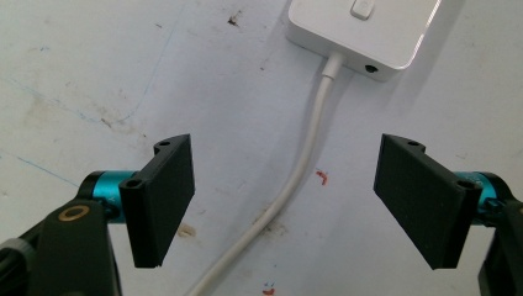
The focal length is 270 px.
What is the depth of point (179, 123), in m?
0.21
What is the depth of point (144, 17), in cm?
20.8
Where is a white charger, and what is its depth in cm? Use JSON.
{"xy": [373, 30], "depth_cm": 16.9}
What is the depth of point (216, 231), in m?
0.21
